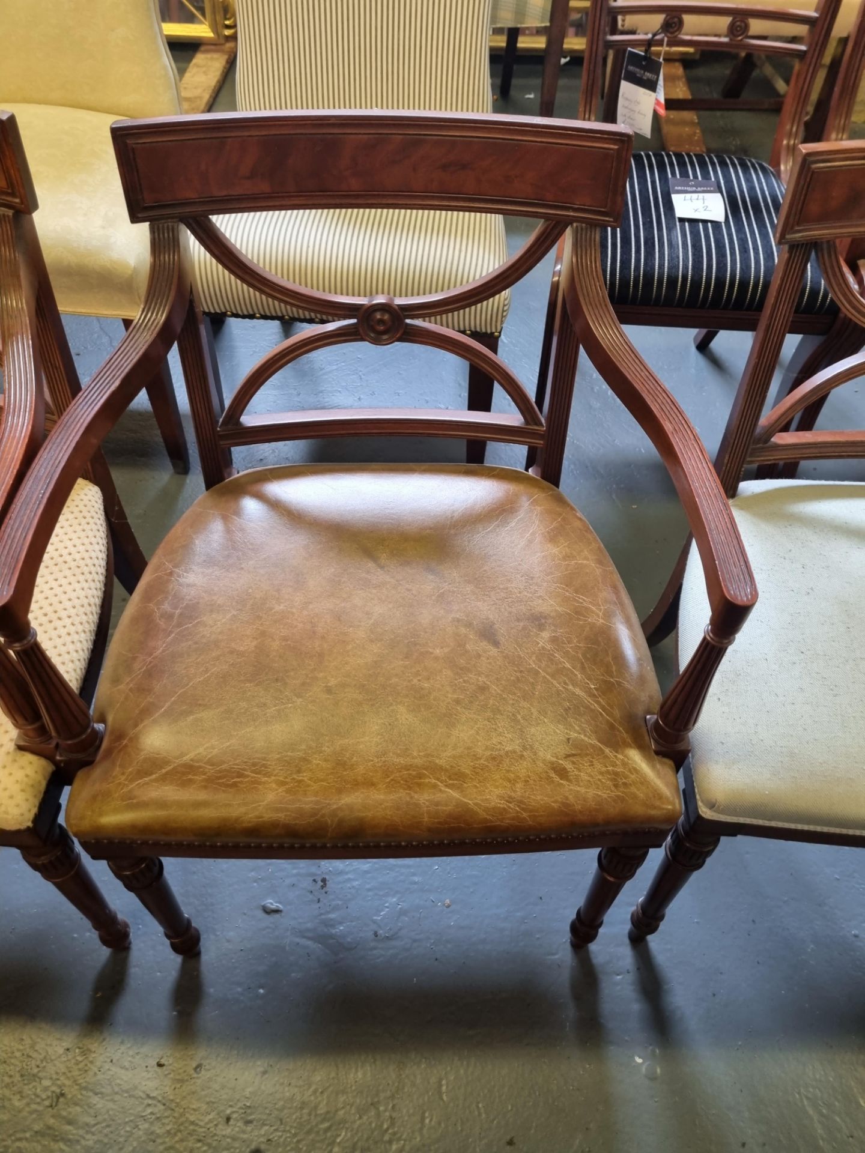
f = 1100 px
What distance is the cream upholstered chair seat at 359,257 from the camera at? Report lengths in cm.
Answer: 154cm
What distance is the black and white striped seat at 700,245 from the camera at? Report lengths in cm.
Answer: 157cm
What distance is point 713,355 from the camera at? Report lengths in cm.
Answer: 210cm
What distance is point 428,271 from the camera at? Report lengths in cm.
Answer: 153cm
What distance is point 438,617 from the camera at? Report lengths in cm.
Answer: 112cm
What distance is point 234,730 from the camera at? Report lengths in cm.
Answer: 104cm
